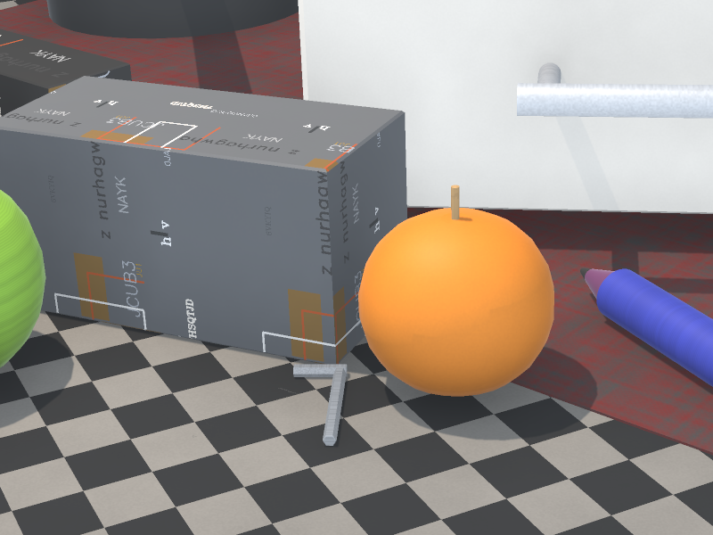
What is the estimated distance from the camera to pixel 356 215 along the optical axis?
45.6 cm

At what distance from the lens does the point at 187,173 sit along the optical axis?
454 millimetres

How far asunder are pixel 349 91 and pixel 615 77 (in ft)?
0.313

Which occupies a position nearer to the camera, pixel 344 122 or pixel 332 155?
pixel 332 155

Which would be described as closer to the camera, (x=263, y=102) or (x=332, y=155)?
(x=332, y=155)

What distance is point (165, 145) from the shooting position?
456 mm

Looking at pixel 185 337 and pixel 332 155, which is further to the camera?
pixel 185 337

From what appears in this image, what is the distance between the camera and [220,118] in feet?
1.573

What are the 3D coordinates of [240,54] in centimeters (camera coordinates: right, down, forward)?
(-6.5, -11.8, 79.3)

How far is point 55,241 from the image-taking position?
0.489 meters

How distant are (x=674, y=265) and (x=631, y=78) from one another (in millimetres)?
71

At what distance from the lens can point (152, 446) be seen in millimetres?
421

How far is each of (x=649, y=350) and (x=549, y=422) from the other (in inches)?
2.18

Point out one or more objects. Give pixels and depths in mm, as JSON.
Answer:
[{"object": "box", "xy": [207, 209], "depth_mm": 456}]

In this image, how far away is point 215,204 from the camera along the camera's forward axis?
1.489 feet

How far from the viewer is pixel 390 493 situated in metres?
0.394

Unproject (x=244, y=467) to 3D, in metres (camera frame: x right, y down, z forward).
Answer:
(-0.032, 0.057, 0.409)

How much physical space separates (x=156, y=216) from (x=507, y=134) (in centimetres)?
13.6
